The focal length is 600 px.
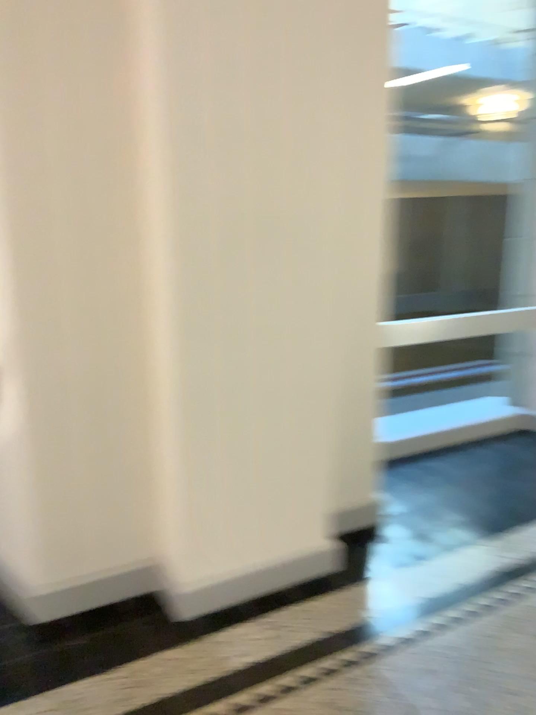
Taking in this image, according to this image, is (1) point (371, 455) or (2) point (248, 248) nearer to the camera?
(2) point (248, 248)

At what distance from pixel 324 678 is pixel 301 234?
153cm

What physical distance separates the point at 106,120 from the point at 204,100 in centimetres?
36

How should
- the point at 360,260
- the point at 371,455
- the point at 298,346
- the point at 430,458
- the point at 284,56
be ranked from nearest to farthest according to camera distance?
the point at 284,56 < the point at 298,346 < the point at 360,260 < the point at 371,455 < the point at 430,458

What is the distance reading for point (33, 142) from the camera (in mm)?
1944

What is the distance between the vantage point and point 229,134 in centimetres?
201

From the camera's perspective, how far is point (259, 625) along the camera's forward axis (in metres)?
2.21

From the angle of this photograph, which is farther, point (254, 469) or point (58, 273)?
point (254, 469)

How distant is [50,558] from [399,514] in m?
1.68

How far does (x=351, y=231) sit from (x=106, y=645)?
191 cm

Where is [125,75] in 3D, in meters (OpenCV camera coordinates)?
(-0.49, -0.96, 2.05)

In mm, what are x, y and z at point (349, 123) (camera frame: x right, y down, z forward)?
(338, -982, 2521)

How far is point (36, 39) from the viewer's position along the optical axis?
1.89 m

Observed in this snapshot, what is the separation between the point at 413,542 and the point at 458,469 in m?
0.95

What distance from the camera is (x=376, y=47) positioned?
8.54ft

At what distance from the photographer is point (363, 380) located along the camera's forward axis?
2.87 m

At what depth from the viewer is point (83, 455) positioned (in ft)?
7.34

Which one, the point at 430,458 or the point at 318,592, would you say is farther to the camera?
the point at 430,458

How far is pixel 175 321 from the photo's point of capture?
205 centimetres

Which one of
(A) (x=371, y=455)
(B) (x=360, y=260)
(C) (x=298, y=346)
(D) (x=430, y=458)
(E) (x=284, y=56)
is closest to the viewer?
(E) (x=284, y=56)

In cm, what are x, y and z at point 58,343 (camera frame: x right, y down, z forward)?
(-75, -4, 211)

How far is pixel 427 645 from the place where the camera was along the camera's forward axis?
2109mm

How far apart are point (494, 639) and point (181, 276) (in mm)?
1700
